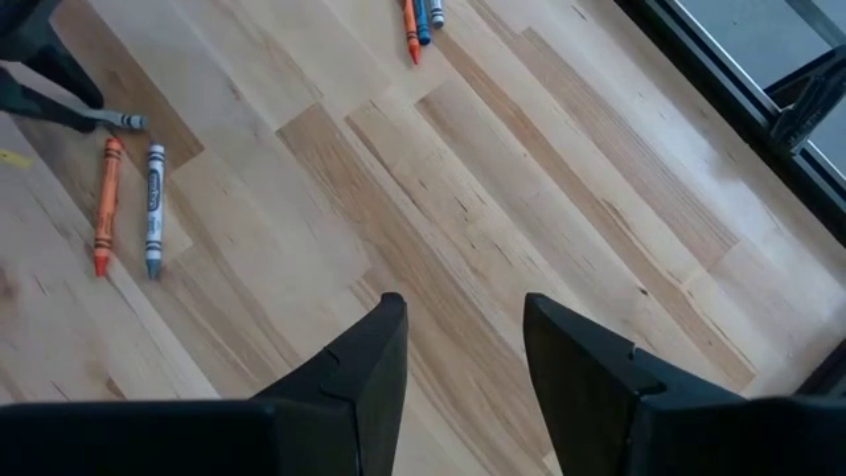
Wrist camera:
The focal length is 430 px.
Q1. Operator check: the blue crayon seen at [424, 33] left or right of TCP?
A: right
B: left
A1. B

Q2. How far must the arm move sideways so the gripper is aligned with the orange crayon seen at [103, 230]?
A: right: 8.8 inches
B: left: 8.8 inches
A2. B

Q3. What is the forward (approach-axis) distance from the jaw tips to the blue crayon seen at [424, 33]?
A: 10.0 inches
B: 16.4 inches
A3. A

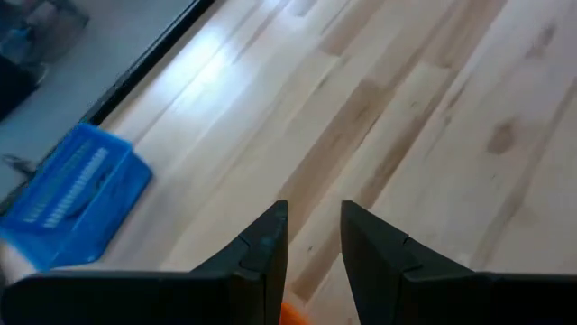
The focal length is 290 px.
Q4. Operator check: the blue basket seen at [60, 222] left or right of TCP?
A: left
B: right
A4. A

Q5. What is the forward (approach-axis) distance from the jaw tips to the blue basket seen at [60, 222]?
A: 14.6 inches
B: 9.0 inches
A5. B

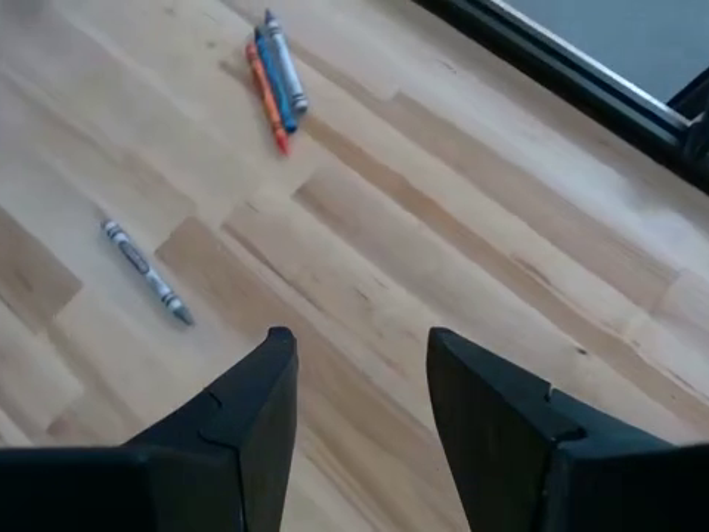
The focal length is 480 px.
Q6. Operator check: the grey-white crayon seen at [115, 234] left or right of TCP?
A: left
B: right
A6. A

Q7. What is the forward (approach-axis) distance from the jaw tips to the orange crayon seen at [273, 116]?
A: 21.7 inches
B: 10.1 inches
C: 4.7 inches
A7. B

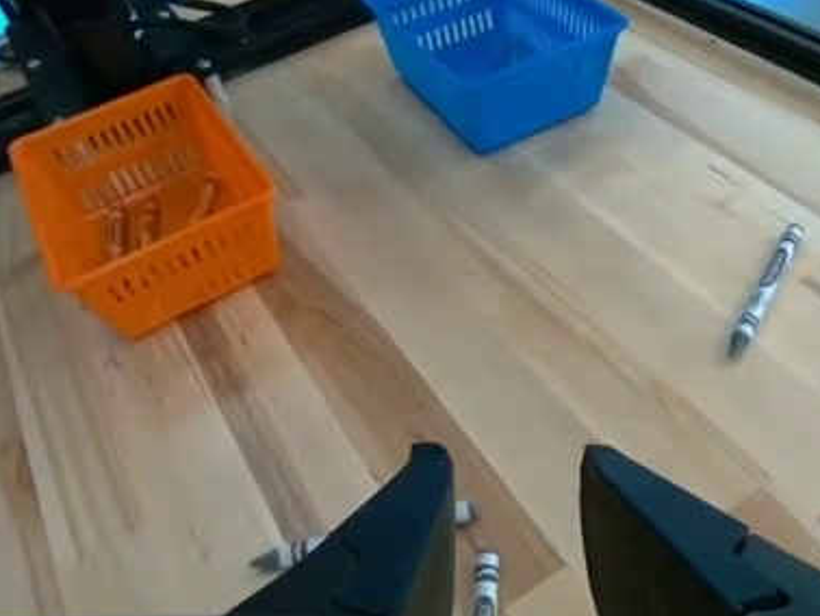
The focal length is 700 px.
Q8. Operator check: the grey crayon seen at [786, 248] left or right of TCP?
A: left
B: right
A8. B

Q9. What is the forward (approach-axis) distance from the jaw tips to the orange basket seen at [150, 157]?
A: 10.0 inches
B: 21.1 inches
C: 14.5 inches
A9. C

